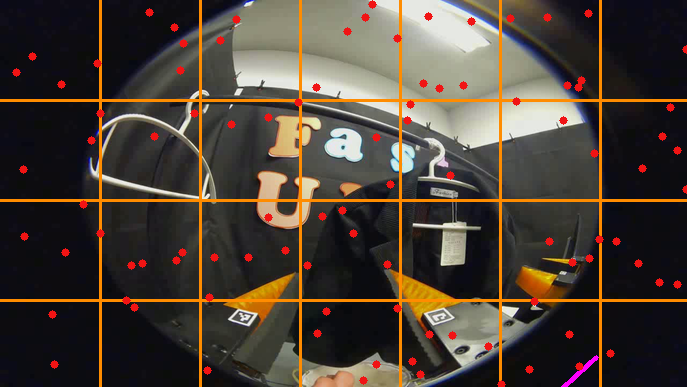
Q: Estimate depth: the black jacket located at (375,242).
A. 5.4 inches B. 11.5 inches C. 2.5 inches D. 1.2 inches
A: B
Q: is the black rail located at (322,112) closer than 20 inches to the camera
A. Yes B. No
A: A
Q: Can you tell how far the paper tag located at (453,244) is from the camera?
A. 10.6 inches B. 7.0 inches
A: A
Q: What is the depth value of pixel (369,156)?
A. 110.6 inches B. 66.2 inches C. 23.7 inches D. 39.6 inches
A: D
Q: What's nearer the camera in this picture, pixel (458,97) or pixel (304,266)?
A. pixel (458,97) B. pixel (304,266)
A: B
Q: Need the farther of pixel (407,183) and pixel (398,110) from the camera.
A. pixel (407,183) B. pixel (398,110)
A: B
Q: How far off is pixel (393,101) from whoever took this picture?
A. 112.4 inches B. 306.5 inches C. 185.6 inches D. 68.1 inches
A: D
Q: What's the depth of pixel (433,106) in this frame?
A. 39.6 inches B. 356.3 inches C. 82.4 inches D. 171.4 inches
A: C
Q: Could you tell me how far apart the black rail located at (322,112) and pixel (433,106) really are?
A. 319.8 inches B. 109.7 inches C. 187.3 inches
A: B
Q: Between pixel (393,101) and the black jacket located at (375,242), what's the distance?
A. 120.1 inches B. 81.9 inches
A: B
